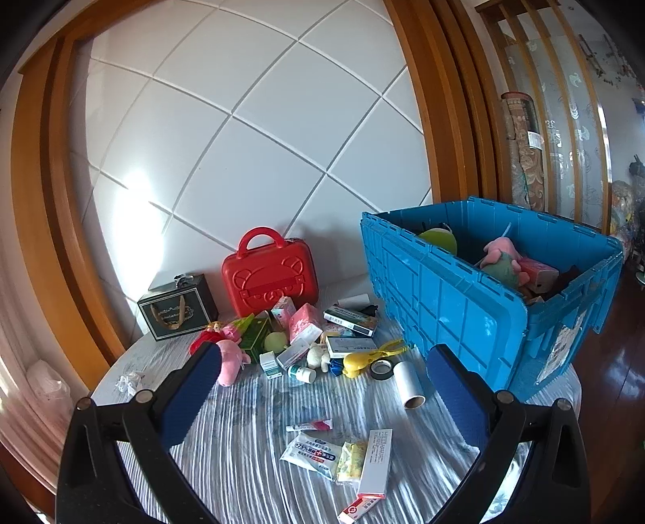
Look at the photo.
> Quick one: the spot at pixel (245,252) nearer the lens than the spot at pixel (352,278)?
Yes.
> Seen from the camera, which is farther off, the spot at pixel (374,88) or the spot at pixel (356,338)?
The spot at pixel (374,88) is deeper.
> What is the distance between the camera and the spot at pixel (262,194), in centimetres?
The spot at pixel (262,194) sits about 84.3 cm away.
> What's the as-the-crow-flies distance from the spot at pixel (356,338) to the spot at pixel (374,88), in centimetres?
The distance is about 93.0 cm.
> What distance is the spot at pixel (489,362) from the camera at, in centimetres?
The depth is 21.1 cm.
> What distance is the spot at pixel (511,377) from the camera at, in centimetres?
It's roughly 18.6 cm from the lens.
